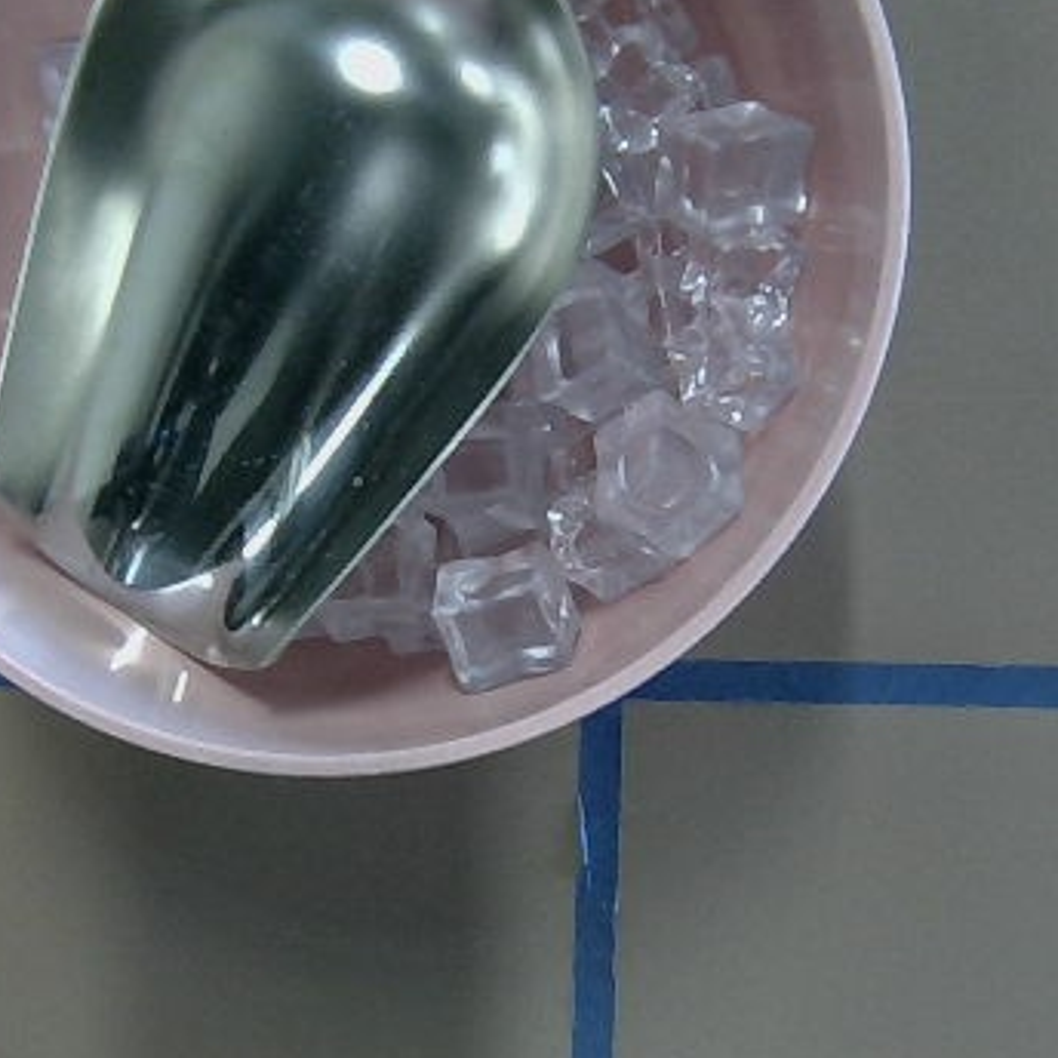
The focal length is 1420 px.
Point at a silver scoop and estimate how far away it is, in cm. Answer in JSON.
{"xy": [318, 192], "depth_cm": 25.7}
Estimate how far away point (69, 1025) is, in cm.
34.6
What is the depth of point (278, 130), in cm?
25.5
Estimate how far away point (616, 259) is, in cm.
29.0
